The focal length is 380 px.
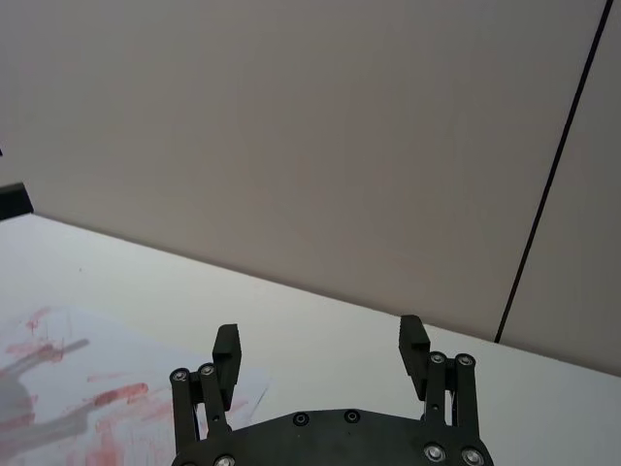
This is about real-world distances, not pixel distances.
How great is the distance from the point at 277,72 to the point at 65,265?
1.191 feet

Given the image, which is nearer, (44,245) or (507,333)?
(507,333)

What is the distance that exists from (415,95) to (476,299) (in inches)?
9.04

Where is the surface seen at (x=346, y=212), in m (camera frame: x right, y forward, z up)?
(0.038, 0.422, 0.023)

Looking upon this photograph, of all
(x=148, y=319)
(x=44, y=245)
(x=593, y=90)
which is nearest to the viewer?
(x=593, y=90)

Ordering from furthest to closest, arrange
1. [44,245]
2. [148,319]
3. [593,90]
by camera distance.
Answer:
[44,245] > [148,319] > [593,90]

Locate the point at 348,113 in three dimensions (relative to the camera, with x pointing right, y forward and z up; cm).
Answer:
(3.6, 37.3, 11.7)

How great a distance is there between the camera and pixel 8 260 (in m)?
0.49

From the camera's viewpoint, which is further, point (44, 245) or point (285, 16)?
point (44, 245)

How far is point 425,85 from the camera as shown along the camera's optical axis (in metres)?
0.34

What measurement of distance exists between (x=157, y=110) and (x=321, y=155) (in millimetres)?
210

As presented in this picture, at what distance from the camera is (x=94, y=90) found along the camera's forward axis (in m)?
0.47

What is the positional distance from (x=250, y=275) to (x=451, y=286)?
24.9 centimetres

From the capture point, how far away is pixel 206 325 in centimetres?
40.2

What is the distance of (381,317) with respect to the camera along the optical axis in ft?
1.40

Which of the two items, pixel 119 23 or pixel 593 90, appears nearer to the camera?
pixel 593 90

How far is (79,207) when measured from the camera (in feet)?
1.86

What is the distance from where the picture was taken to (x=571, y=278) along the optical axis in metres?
0.37

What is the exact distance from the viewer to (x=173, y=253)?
53.3cm

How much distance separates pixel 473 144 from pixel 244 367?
0.970 feet

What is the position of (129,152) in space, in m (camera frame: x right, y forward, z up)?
(-0.238, 0.493, 0.104)

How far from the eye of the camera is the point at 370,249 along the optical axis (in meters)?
0.43

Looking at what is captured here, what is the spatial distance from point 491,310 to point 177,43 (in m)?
0.45
